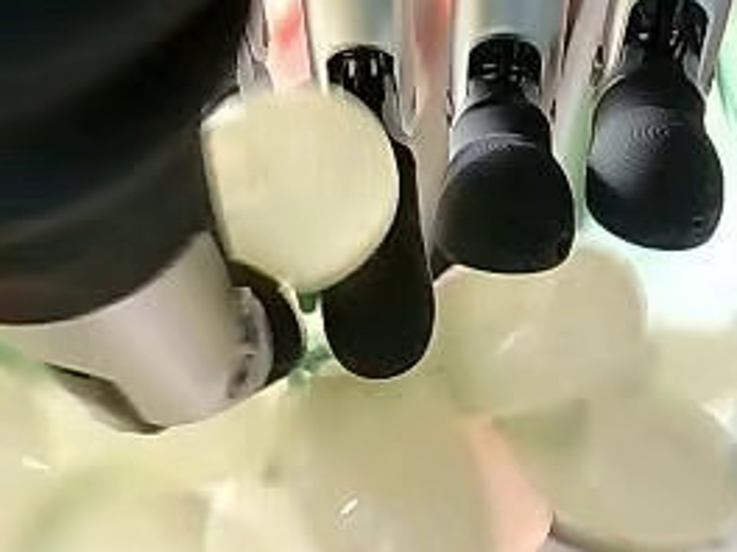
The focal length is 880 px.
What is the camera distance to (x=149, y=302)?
0.271 feet

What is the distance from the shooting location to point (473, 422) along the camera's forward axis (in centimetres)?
13.5

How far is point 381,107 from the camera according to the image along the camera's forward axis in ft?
0.466

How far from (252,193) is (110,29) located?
0.054 meters

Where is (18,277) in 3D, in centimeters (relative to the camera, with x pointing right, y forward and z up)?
(-2.7, 7.2, 0.0)

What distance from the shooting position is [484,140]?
13.2 cm

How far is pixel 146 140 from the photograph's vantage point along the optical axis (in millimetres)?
68

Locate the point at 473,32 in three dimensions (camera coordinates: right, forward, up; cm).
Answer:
(1.7, 14.2, 3.9)

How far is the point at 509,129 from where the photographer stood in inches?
5.29

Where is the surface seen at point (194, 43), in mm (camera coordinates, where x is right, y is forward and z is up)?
(-13, 69, 17)

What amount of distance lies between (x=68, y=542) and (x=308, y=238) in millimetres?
51

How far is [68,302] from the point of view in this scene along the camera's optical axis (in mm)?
77

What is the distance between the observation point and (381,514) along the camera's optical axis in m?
0.133

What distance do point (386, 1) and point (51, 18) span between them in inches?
3.44

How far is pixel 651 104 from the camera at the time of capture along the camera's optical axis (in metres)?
0.129
